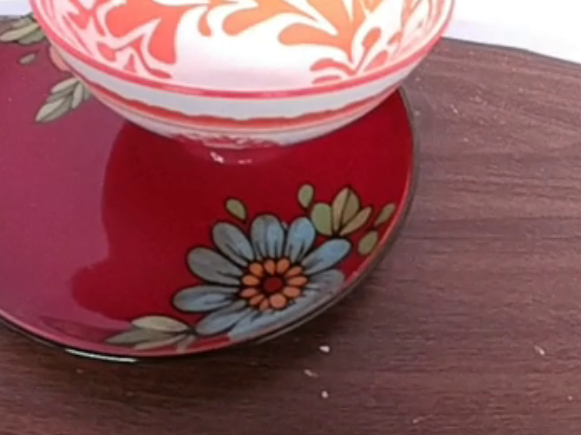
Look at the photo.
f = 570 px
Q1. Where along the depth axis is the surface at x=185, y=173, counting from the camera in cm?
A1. about 17 cm

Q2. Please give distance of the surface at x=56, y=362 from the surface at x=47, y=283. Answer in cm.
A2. about 2 cm

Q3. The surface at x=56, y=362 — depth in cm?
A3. about 15 cm

